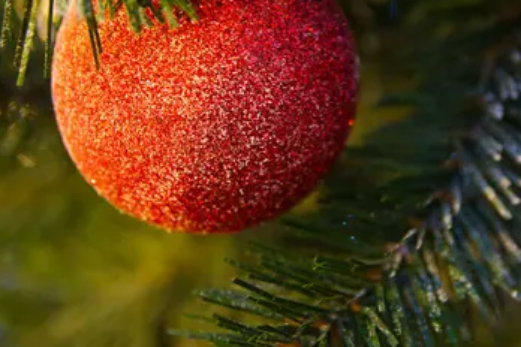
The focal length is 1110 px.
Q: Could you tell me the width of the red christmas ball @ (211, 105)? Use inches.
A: 2.4 inches
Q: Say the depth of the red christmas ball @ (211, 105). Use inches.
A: 8.5 inches
